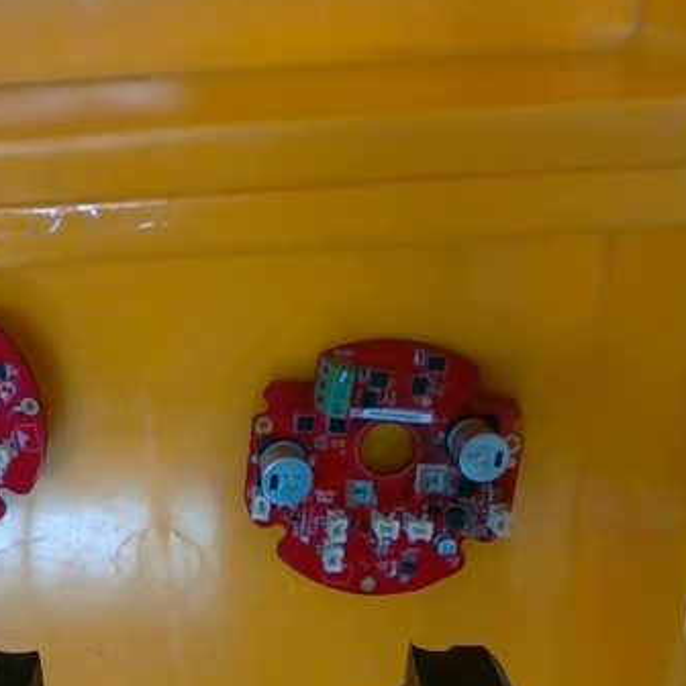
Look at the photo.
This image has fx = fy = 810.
Give your best guess for how wide the circuit board near (454, 464) is.
Just about 91 millimetres.
Estimate the silver cylindrical component near (280, 472)'s real width, not how big it looks in the image.
16 millimetres wide.
